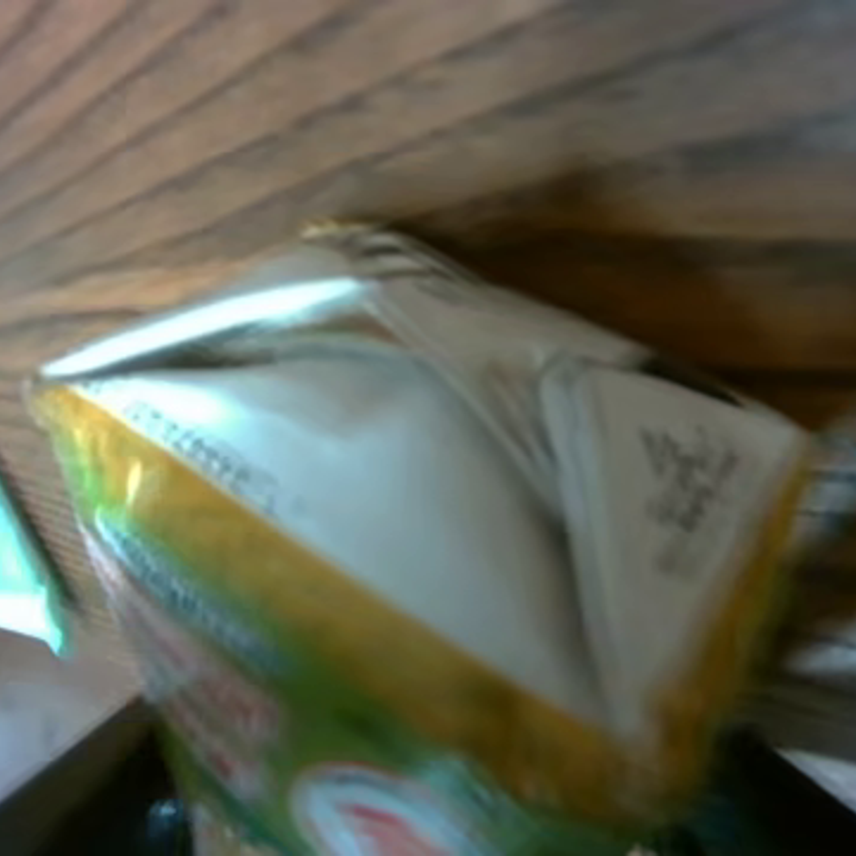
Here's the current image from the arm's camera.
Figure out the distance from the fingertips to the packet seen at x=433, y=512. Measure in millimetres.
I'd put it at 46 mm.
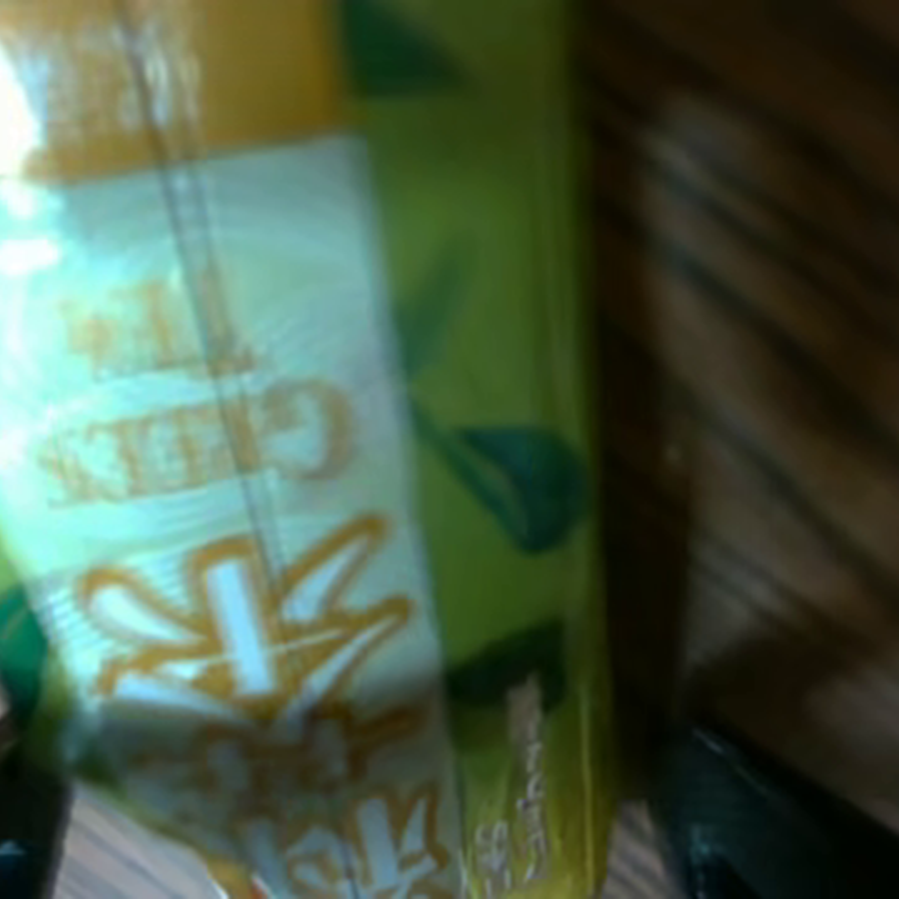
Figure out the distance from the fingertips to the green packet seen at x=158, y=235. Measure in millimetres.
I'd put it at 66 mm.
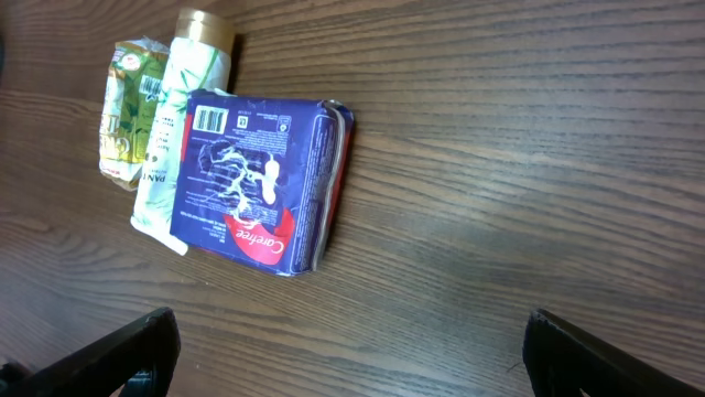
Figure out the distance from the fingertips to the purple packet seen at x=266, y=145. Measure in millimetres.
I'd put it at 177 mm.
